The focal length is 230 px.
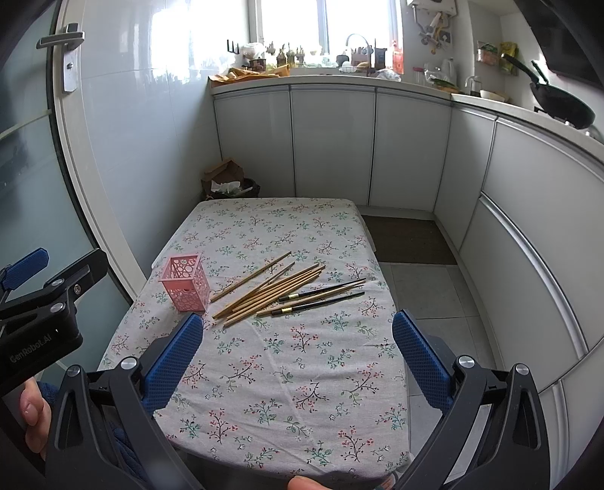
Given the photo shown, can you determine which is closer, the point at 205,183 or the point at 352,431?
the point at 352,431

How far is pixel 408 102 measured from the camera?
85.0 cm

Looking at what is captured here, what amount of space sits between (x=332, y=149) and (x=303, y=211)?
0.51m

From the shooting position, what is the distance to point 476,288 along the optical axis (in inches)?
29.22

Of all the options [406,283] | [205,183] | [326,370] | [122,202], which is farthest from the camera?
[205,183]

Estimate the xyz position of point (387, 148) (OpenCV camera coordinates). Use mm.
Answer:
(442, -504, 1022)

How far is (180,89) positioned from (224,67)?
1.596ft

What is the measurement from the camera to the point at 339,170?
1.14m

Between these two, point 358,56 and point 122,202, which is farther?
point 358,56

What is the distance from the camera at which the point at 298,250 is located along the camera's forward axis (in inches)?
23.92

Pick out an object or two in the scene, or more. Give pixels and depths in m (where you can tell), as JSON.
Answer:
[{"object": "pink perforated holder", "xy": [186, 283], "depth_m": 0.405}, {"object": "small table", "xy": [287, 396], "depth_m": 0.316}, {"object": "wok", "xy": [563, 102]}]

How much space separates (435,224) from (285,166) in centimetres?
93.4

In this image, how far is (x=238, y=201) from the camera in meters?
0.83

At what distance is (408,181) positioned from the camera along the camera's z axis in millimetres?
1108

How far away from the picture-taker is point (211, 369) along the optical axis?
1.156 feet

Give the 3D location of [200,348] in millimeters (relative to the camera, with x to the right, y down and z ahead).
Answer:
(-185, 187, 386)

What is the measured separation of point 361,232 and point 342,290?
0.763 feet

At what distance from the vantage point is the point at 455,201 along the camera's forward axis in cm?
91.6
